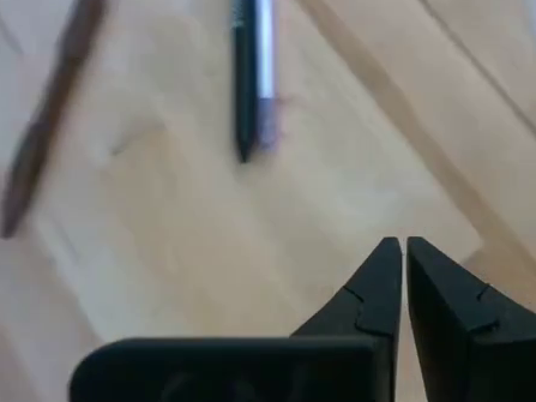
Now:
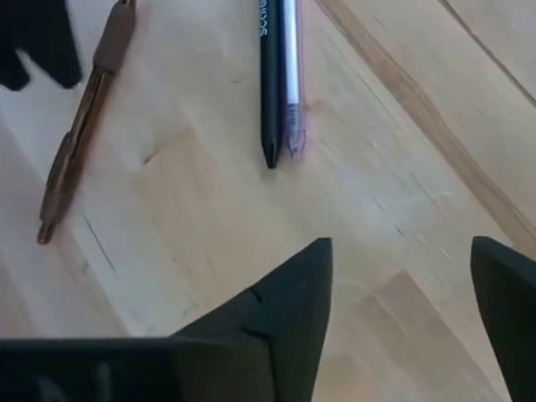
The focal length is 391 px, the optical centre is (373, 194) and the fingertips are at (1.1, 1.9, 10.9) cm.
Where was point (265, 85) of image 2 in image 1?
[239, 79]
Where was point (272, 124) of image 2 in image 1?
[245, 118]
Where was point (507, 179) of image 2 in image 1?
[480, 177]
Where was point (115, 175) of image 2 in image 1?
[82, 168]
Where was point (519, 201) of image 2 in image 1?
[491, 198]
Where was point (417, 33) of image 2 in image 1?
[394, 28]
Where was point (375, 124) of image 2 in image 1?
[348, 119]
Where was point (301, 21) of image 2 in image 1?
[276, 12]
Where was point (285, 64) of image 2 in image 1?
[258, 57]
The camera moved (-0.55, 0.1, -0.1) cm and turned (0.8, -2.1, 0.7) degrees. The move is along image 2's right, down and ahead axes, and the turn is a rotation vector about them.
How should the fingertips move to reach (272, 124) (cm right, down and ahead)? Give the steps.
In image 1: (245, 118)
Lens distortion: small
Corrected for the turn = (245, 118) rotated by (-0.8, 2.1, -0.7) degrees = (260, 126)
Disparity in x = 260 - 272 = -12 px
Pixels from centre = 260 - 373 = -113 px
Depth = (focal length * move right - pixels from centre * move ahead) / disparity = (391 * (-0.55) - (-113) * (-0.1)) / (-12) = (-215.05 - 11.3) / (-12) = -226.35 / (-12) = 18.9 cm
Right of the camera = (x - centre x) * depth / focal length = (272 - 373) * 18.9 / 391 = -4.9 cm
Down from the camera = (y - centre y) * depth / focal length = (124 - 194) * 18.9 / 391 = -3.4 cm
From the fingertips = (right, down, depth) - fingertips = (-4.9, -3.4, 18.9) - (1.1, 1.9, 10.9) = (-6.0, -5.3, 8.0) cm
Would closing now pinch that exact spot? no
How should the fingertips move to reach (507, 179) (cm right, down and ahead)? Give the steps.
In image 1: (480, 177)
Lens distortion: small
Corrected for the turn = (480, 177) rotated by (-0.8, 2.1, -0.7) degrees = (495, 181)
Disparity in x = 495 - 507 = -12 px
Pixels from centre = 495 - 373 = 122 px
Depth = (focal length * move right - pixels from centre * move ahead) / disparity = (391 * (-0.55) - 122 * (-0.1)) / (-12) = (-215.05 - (-12.2)) / (-12) = -202.85 / (-12) = 16.9 cm
Right of the camera = (x - centre x) * depth / focal length = (507 - 373) * 16.9 / 391 = 5.8 cm
Down from the camera = (y - centre y) * depth / focal length = (179 - 194) * 16.9 / 391 = -0.6 cm
From the fingertips = (right, down, depth) - fingertips = (5.8, -0.6, 16.9) - (1.1, 1.9, 10.9) = (4.7, -2.5, 6.0) cm
Would closing now pinch that exact spot? no
